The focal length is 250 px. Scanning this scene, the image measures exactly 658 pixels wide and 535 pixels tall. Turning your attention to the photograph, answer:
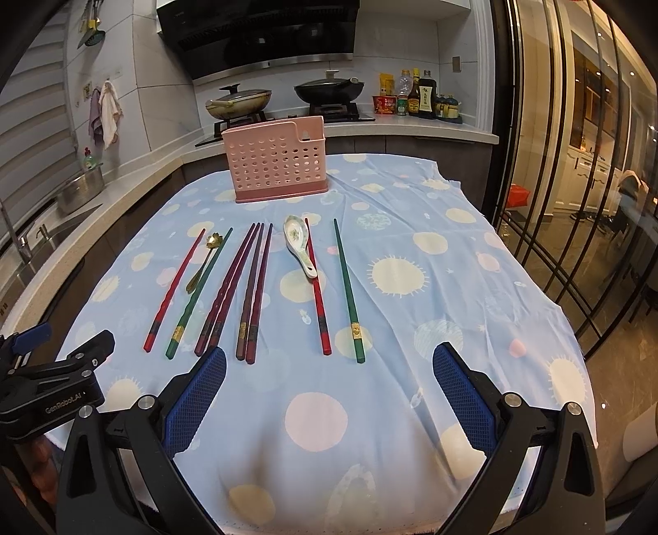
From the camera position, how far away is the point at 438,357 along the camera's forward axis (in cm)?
10.7

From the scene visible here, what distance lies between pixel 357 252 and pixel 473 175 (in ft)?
3.191

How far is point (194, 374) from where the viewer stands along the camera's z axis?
8.3 cm

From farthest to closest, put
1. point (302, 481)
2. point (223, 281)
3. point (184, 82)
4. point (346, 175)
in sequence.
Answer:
point (184, 82) > point (346, 175) > point (223, 281) > point (302, 481)

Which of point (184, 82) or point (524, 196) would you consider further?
point (524, 196)

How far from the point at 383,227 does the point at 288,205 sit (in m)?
0.178

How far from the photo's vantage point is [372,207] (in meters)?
0.414

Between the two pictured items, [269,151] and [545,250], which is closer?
[269,151]

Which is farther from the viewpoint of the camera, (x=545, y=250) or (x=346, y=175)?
(x=545, y=250)

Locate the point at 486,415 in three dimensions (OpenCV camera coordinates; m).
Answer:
(0.050, 0.045, 0.062)

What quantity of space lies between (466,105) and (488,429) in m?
1.412

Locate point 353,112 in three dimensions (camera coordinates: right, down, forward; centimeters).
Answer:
(10.1, -72.8, 96.3)

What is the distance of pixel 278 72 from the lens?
104.7cm

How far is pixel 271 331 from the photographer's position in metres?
0.236

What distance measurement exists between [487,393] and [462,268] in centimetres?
25.1

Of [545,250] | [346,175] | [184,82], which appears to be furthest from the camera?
[184,82]

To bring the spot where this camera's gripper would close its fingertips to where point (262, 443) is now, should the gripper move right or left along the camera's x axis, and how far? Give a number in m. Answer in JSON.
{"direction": "left", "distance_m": 0.051}

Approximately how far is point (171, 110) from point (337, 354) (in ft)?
4.337

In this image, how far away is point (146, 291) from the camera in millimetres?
289

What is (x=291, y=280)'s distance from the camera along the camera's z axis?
0.289 meters

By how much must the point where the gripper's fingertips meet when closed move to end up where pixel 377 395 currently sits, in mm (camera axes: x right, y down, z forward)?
(36, 56, 52)

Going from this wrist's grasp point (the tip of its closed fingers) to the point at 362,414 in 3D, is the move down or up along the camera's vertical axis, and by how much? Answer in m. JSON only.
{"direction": "down", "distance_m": 0.066}

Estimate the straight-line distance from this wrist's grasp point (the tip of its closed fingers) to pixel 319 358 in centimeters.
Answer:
9.0

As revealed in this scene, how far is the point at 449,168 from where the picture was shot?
930 mm

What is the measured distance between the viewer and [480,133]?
80.5 cm

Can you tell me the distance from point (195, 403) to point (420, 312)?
8.49 inches

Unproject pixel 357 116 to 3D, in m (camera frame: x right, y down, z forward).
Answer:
(0.117, -0.693, 0.941)
